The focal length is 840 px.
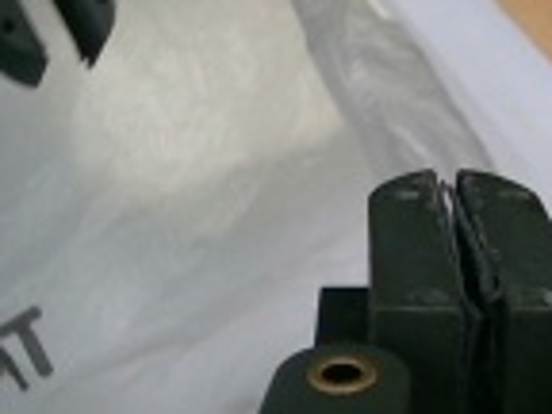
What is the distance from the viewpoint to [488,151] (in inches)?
22.22

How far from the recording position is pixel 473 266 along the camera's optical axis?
90mm

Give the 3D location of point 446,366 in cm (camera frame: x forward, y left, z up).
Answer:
(7.9, -1.7, -1.5)

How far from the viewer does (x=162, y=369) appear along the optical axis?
1.508ft

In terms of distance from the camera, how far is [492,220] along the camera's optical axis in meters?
0.095

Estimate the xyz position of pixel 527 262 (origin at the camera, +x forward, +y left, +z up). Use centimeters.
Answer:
(8.5, -2.6, -0.6)

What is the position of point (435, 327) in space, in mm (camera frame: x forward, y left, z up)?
(79, -15, -12)

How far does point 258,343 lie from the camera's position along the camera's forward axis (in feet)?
1.537

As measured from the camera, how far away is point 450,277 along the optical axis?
84mm

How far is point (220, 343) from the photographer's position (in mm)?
467

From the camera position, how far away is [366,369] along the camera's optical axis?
0.073 metres

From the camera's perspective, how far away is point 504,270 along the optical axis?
8.4 centimetres
